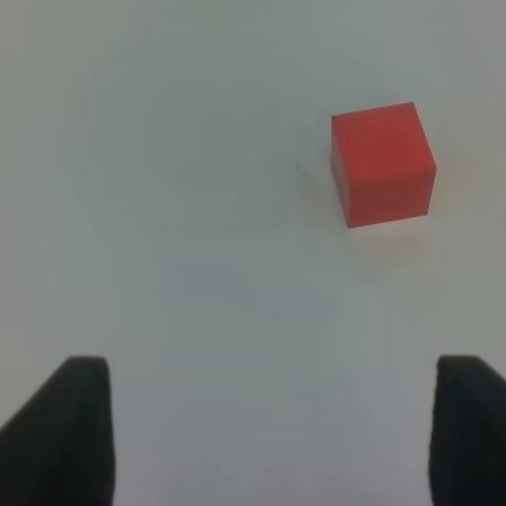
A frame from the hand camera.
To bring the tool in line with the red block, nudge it right.
